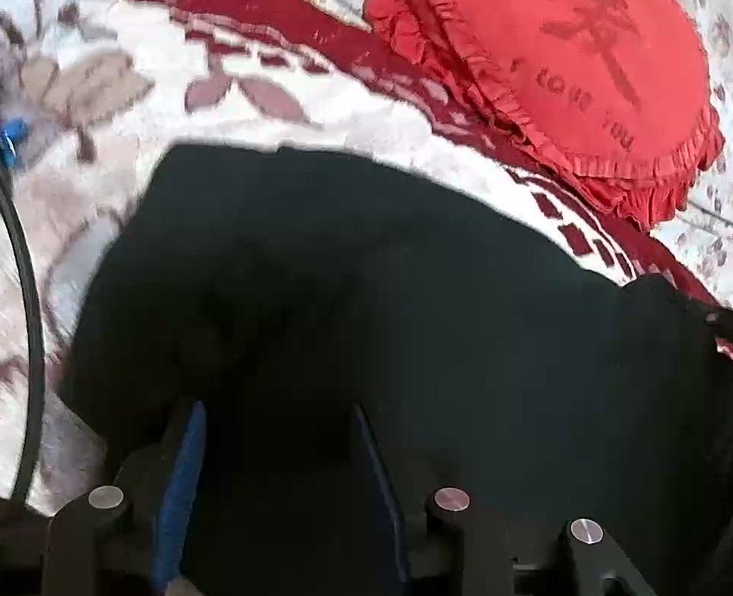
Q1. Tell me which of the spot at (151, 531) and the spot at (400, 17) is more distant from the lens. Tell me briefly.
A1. That's the spot at (400, 17).

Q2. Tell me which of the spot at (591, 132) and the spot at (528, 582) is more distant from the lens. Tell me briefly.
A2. That's the spot at (591, 132).

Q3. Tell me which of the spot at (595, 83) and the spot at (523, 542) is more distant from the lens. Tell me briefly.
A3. That's the spot at (595, 83).

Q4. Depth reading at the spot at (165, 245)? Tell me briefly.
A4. That's 13.1 cm.

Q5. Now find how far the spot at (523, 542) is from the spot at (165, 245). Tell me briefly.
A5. About 12.4 cm, straight-line.

